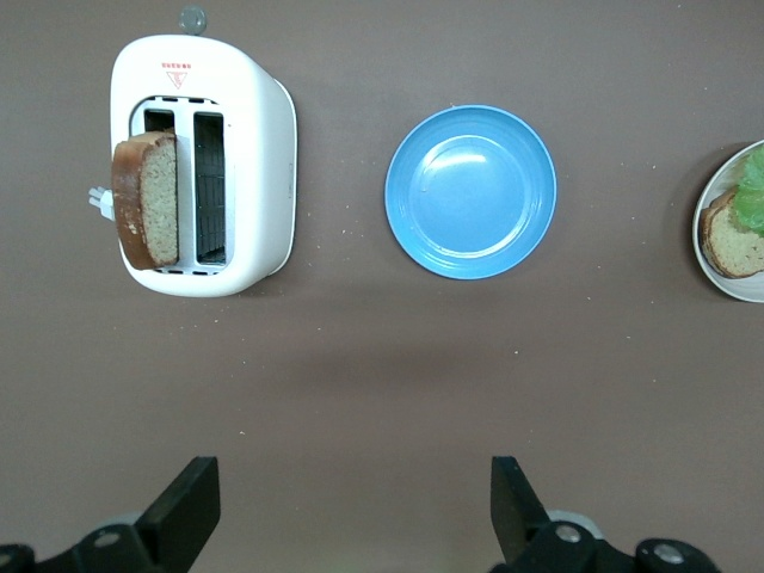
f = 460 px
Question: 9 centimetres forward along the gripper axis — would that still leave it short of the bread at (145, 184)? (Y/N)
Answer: Y

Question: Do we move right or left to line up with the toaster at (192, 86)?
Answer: left

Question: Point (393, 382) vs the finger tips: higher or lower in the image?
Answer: higher

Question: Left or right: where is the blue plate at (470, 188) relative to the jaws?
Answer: right

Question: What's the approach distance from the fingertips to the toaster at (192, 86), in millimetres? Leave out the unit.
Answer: 232

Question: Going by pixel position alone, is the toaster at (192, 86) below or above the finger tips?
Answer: above

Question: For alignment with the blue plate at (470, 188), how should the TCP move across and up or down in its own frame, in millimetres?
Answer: right 110, up 151

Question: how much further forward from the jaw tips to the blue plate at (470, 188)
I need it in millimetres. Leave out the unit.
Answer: 397

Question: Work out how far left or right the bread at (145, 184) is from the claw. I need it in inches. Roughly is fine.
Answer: left 7

